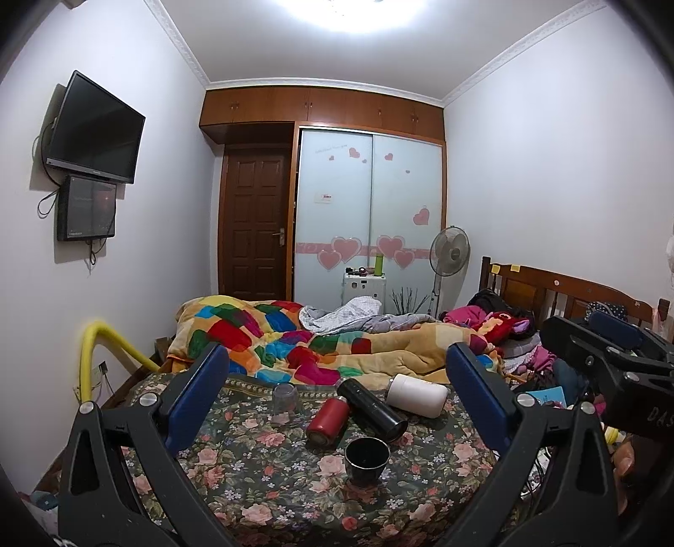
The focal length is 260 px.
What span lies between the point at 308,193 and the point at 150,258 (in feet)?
4.86

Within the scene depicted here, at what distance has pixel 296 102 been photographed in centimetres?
210.2

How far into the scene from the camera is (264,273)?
115.49 inches

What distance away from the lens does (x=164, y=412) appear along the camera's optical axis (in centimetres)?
6.3

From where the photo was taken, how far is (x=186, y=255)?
2.17 meters

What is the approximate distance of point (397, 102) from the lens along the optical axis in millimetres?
2213

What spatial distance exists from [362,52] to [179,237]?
87.57 inches

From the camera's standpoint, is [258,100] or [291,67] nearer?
[291,67]

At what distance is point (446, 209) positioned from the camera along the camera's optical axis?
2.44 metres

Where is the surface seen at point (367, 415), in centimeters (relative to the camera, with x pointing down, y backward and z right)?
(30.0, -47.9, 6.1)

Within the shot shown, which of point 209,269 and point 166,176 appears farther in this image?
point 209,269

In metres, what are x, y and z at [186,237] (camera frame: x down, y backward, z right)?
(-0.319, -2.132, -1.428)

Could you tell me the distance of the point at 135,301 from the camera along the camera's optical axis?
1.31 m

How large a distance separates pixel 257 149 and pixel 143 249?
1884 mm

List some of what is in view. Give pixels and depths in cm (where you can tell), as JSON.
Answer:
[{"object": "colourful quilt", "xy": [294, 337], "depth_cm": 108.0}, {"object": "black flask", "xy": [373, 409], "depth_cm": 47.9}, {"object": "red flask", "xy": [327, 420], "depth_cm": 44.4}, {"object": "black cup", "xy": [366, 461], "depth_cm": 35.5}, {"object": "clear glass", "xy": [283, 398]}, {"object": "white flask", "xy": [418, 394], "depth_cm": 50.6}]

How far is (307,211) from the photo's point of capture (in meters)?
2.33

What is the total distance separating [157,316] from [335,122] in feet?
7.52

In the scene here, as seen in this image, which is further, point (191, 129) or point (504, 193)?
point (191, 129)
